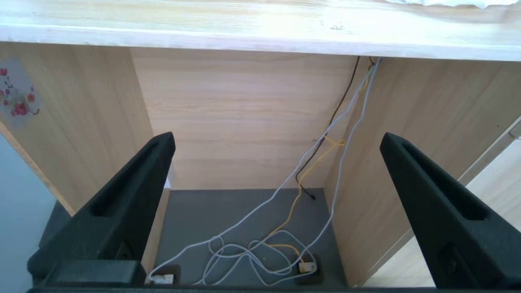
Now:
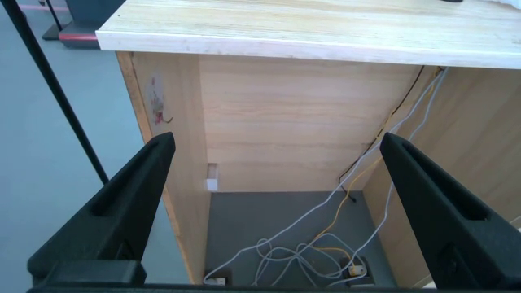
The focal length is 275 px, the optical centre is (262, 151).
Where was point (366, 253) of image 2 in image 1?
[319, 250]
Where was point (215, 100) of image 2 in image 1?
[155, 96]
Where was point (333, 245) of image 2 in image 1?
[285, 242]
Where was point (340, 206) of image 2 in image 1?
[294, 203]
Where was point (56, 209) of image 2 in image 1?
[13, 205]
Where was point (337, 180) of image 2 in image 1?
[294, 177]
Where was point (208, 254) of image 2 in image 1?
[159, 250]
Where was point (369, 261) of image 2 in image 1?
[322, 258]
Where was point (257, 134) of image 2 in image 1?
[204, 131]
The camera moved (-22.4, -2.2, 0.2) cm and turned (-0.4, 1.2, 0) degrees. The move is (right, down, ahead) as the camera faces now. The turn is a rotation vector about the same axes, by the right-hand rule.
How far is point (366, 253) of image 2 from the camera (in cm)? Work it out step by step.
Same point in image 1: (319, 250)
Lens distortion: small
Without the rotation = (319, 250) rotated by (0.4, -1.2, 0) degrees = (313, 247)
Shift in x = 313 − 366 = -53 px
Pixels from centre = 313 − 262 = 51 px
Depth = (focal length × move right − pixels from centre × move ahead) ÷ shift = (275 × (-22.4) − 51 × 0.2) ÷ (-53) = (-6160 − 10.2) ÷ (-53) = -6170.2 ÷ (-53) = 116.4 cm
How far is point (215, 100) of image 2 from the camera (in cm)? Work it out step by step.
Same point in image 1: (155, 96)
Lens distortion: small
Without the rotation = (155, 96) rotated by (0.4, -1.2, 0) degrees = (148, 94)
Shift in x = 148 − 215 = -67 px
Pixels from centre = 148 − 262 = -114 px
Depth = (focal length × move right − pixels from centre × move ahead) ÷ shift = (275 × (-22.4) − (-114) × 0.2) ÷ (-67) = (-6160 − (-22.8)) ÷ (-67) = -6137.2 ÷ (-67) = 91.6 cm
